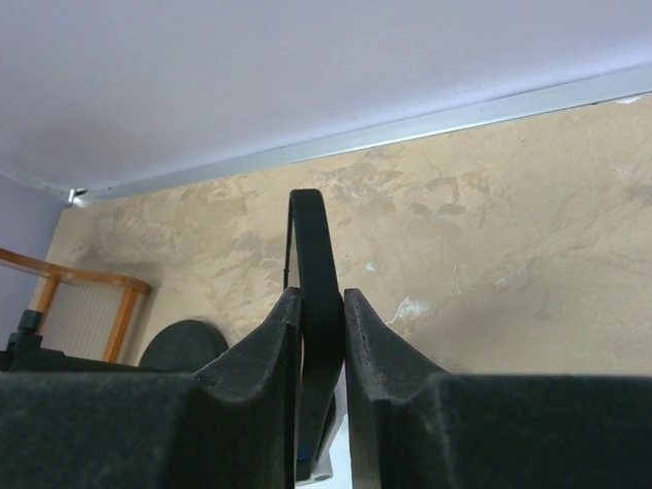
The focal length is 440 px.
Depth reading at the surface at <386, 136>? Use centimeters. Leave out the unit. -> 38.4
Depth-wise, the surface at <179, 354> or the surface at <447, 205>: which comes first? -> surface at <447, 205>
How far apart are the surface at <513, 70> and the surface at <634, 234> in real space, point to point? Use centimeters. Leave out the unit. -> 14.7
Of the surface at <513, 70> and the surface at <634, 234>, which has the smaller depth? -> surface at <634, 234>
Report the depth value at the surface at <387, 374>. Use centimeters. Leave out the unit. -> 7.7
